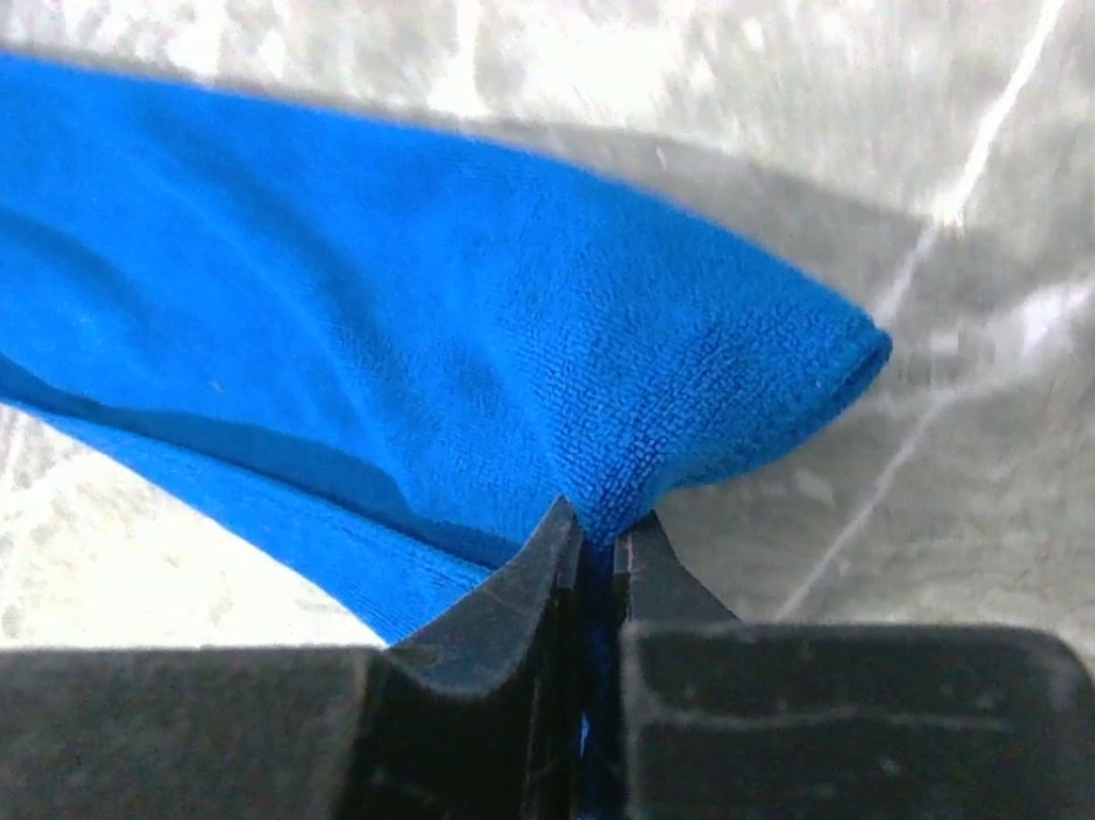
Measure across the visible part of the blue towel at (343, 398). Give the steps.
True size: about 13.6 cm
Opposite edges: (310, 578), (395, 124)
Size in pixels = sqrt((395 - 310)^2 + (578 - 124)^2) = 462 px
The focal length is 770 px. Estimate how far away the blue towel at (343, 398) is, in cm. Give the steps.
Depth = focal length * true size / size in pixels = 770 * 13.6 / 462 = 22.7 cm
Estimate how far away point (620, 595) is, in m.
0.096
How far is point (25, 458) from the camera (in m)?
0.331
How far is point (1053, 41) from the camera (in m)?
0.141
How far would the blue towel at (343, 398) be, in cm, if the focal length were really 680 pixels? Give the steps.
Depth = focal length * true size / size in pixels = 680 * 13.6 / 462 = 20.0 cm
